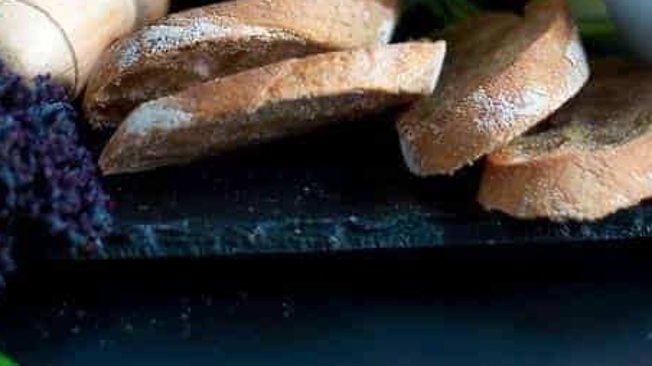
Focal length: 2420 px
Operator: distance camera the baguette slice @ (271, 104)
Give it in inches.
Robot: The estimated depth of the baguette slice @ (271, 104) from the camera is 19.9 inches.
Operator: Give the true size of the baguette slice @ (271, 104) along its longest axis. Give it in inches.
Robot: The longest measurement of the baguette slice @ (271, 104) is around 3.0 inches.
